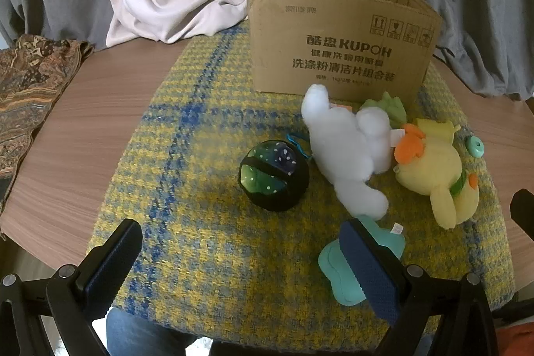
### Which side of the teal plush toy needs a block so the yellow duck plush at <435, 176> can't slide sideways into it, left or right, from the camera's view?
right

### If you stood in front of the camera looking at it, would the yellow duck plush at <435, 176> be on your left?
yes

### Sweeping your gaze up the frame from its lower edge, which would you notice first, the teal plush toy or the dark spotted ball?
the teal plush toy

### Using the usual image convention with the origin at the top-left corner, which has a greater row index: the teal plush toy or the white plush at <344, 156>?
the teal plush toy

